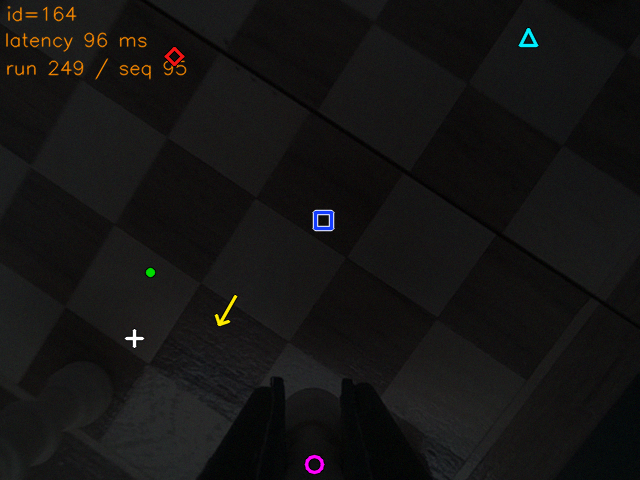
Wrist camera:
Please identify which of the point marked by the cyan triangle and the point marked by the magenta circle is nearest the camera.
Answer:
point marked by the magenta circle
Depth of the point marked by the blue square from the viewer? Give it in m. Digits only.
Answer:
0.141
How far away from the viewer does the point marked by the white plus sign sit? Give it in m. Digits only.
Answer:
0.146
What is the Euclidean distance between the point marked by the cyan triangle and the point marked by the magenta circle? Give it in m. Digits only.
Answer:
0.120
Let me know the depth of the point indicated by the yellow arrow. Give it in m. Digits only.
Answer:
0.144
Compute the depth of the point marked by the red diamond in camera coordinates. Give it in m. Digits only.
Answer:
0.139
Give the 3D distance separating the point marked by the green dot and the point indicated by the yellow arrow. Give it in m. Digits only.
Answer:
0.025
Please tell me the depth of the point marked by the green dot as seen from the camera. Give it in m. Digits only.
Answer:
0.144
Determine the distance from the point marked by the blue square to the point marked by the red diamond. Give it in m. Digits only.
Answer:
0.063
